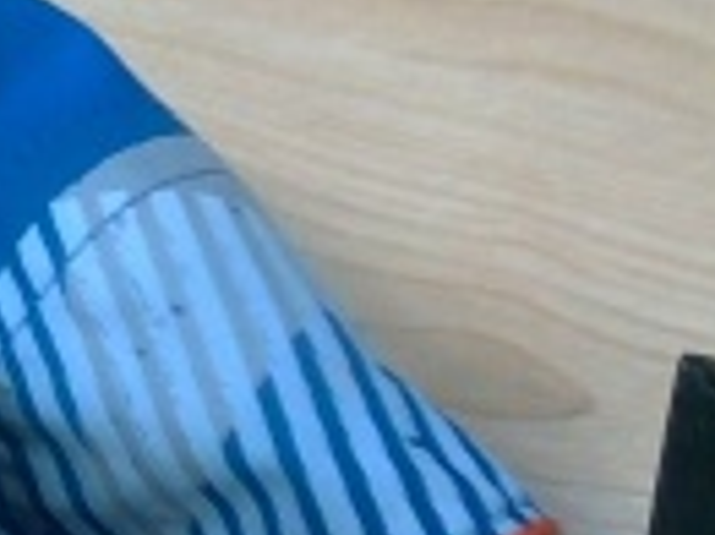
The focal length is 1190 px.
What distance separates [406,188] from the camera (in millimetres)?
159

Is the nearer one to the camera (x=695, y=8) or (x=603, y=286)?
(x=603, y=286)

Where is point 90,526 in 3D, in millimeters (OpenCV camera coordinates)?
(-23, 22, 96)

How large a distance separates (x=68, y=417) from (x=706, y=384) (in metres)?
0.050

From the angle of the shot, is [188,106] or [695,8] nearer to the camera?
[188,106]

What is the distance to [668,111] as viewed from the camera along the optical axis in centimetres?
17.2

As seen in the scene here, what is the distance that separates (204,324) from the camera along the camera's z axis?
0.094 m

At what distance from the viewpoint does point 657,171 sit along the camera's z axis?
0.542 feet

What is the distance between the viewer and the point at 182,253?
0.315ft

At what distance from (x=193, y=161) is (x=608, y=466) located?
0.064 m

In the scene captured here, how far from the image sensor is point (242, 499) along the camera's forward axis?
0.300 feet

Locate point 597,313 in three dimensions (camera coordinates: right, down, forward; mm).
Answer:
(29, 6, 151)

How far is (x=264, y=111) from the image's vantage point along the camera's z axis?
0.538 ft

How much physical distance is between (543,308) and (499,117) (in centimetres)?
3.1

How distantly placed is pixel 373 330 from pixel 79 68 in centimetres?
5.5

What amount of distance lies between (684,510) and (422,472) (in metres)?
0.022

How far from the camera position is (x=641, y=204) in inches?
6.37

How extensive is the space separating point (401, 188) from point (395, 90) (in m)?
0.017

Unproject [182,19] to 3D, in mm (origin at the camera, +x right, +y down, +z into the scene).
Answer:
(-26, -35, 173)

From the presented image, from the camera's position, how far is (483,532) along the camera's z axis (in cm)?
8.9
